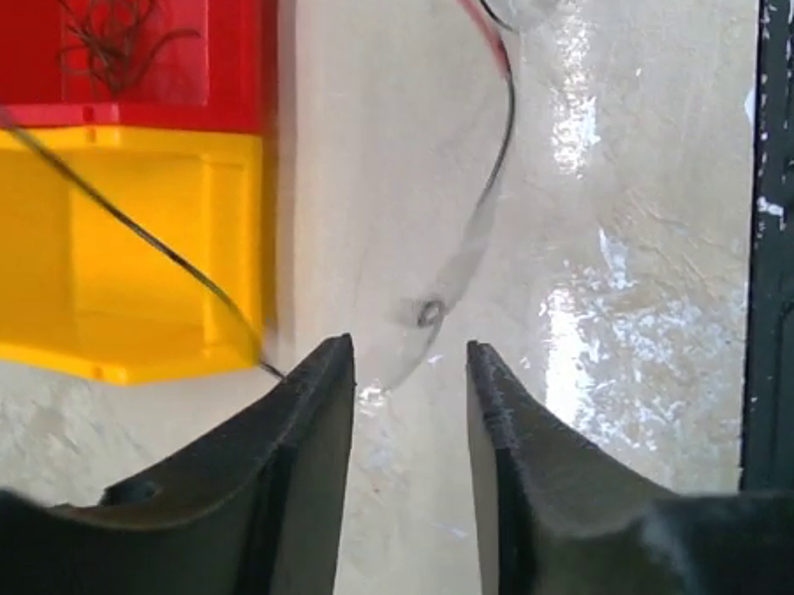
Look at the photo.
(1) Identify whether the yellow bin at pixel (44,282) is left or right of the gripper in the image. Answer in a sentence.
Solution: Aligning the TCP with the yellow bin at pixel (44,282) requires a shift to the left.
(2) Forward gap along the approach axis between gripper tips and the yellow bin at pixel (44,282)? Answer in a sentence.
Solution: Projected onto the approach axis, the distance from the fingertips to the yellow bin at pixel (44,282) comes to 182 mm.
